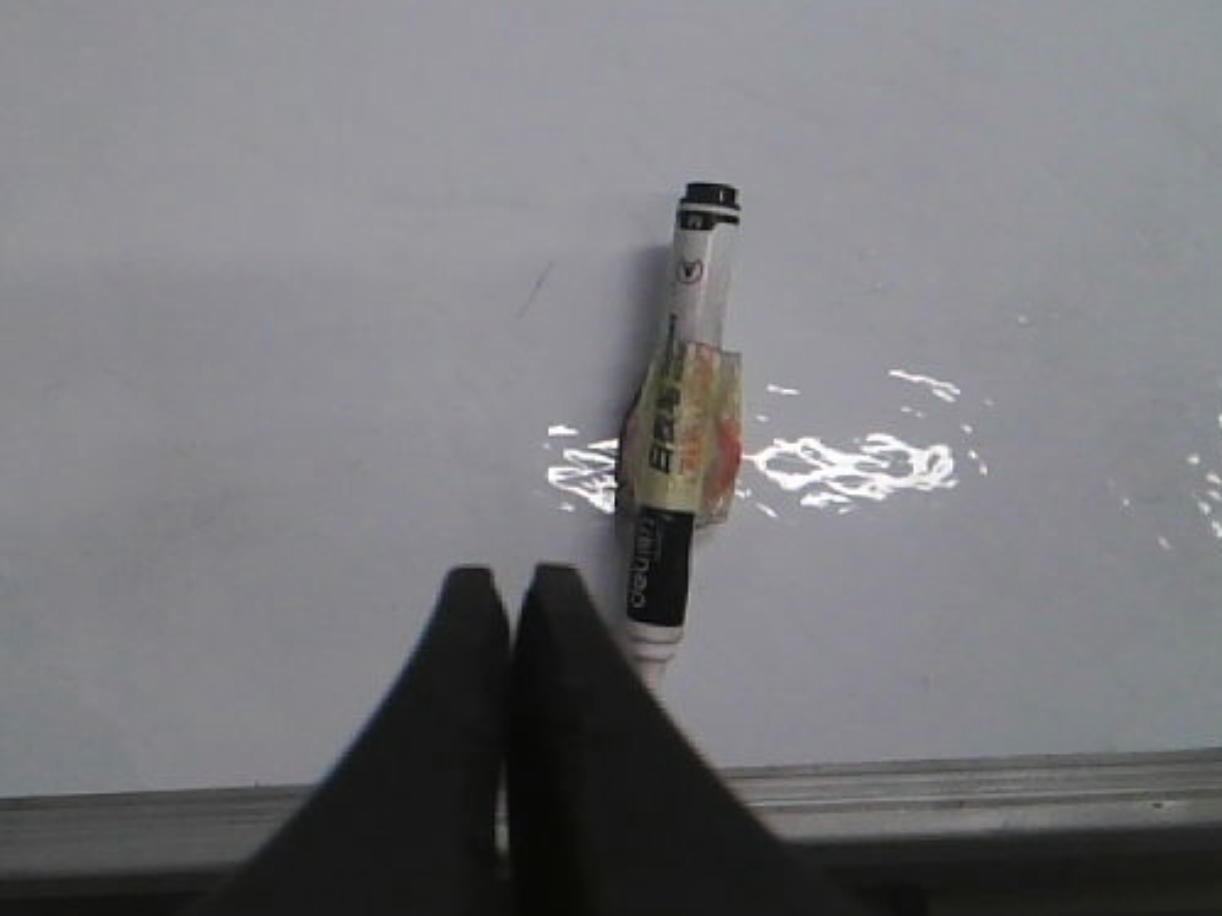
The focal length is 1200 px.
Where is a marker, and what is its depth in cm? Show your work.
Position in the image: (674, 432)
Edge pixels: (636, 426), (721, 440)
Apparent size = √((721 − 636)² + (440 − 426)²) = 86 px
Actual size ≈ 2.0 cm
Distance = focal length × actual size ÷ apparent size = 1200 × 2.0 ÷ 86 = 27.9 cm
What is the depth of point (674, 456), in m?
0.285
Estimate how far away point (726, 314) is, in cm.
31.4
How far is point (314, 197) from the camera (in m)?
0.312
